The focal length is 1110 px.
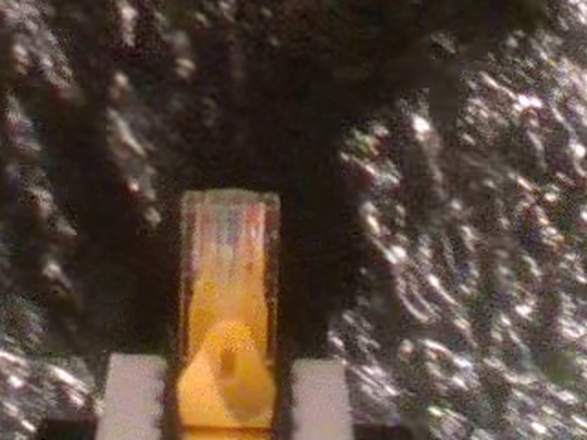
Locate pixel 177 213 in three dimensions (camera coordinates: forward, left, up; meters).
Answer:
(0.134, 0.014, 0.001)

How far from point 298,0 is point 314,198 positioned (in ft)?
0.081

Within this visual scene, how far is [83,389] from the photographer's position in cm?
14.5

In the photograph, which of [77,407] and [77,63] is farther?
[77,407]

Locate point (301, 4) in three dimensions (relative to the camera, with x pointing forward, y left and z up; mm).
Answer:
(124, -1, 24)

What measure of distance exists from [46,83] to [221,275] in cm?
3.0

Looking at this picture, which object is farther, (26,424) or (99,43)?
(26,424)

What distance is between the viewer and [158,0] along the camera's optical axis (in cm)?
12.2

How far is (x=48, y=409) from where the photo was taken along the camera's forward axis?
0.477 feet

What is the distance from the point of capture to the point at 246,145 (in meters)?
0.131

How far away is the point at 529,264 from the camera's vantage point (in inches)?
5.60

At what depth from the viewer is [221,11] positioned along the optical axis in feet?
0.404

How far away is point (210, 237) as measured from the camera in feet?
0.427

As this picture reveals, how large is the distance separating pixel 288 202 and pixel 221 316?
0.057 feet

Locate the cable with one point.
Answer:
[230,248]

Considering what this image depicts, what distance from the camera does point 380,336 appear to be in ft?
0.477
